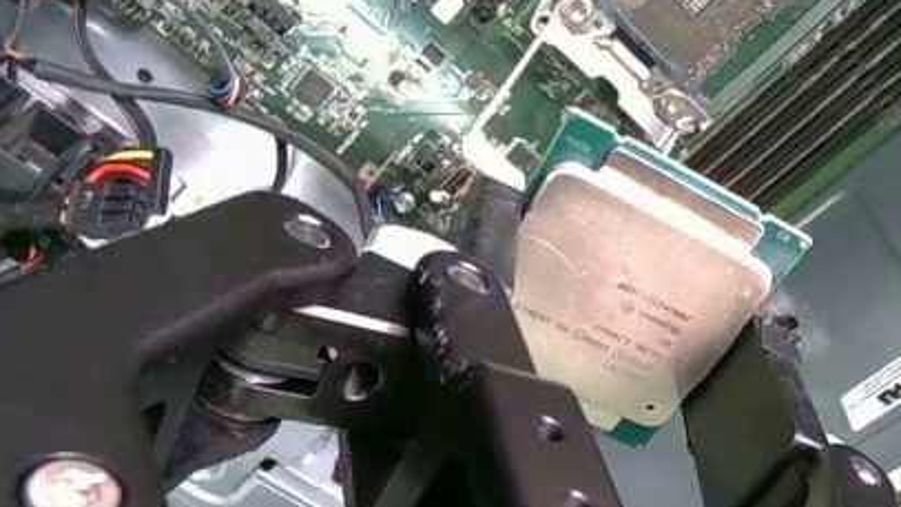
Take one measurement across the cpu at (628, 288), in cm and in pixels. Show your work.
Actual span ≈ 4.1 cm
Endpoints: (519, 228), (730, 345)
Apparent span = √((730 - 519)² + (345 - 228)²) = 241 px
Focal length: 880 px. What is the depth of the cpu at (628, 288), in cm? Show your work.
Distance from the camera = focal length × actual span / apparent span = 880 × 4.1 / 241 = 15.0 cm
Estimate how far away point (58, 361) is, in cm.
7.2
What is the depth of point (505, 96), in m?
0.314
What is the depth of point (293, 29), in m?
0.302
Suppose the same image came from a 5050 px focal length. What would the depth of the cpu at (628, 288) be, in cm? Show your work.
Distance from the camera = focal length × actual span / apparent span = 5050 × 4.1 / 241 = 85.9 cm
